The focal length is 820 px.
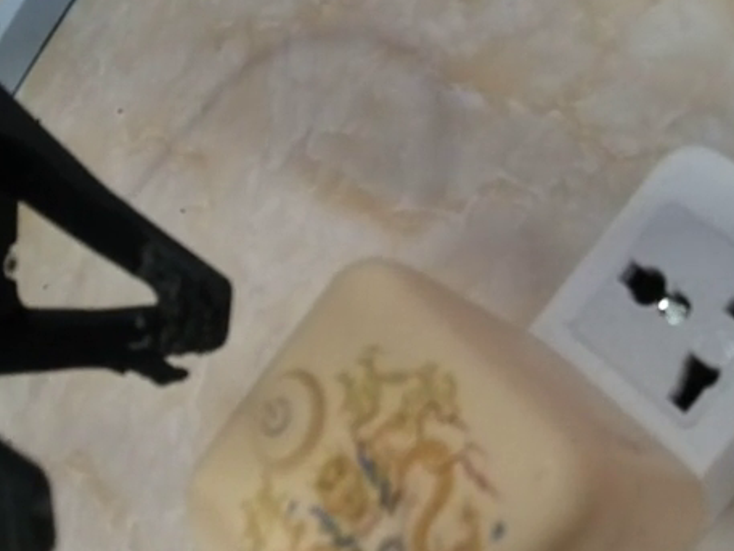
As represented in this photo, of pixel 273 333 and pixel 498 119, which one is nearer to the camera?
pixel 498 119

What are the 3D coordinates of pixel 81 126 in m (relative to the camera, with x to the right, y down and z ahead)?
(-0.144, -0.074, 0.397)

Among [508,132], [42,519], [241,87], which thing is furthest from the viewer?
[241,87]

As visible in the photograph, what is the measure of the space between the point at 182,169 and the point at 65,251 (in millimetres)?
82

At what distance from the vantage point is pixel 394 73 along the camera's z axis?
0.269 m

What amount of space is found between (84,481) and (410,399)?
233mm

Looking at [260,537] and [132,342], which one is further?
[132,342]

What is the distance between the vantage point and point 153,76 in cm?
36.8

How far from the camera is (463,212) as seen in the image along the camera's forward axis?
233 millimetres

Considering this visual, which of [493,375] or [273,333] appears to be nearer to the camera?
[493,375]

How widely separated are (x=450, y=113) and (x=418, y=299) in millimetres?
142

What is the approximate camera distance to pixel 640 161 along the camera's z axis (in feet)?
0.666

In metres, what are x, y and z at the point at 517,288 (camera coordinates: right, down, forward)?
(0.040, 0.003, 0.214)

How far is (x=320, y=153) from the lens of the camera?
0.278 m

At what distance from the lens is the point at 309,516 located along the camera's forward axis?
0.114 m

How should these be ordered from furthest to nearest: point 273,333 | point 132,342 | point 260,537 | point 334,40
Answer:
point 334,40, point 273,333, point 132,342, point 260,537

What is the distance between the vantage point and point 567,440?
97 mm

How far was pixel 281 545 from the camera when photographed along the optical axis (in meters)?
0.116

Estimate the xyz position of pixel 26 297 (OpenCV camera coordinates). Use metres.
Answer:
(-0.162, 0.011, 0.375)

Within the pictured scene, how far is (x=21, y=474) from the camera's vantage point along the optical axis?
93 millimetres

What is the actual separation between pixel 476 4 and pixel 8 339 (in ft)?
0.573

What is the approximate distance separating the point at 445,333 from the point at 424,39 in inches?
6.96

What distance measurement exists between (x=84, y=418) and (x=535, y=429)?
25.7 centimetres
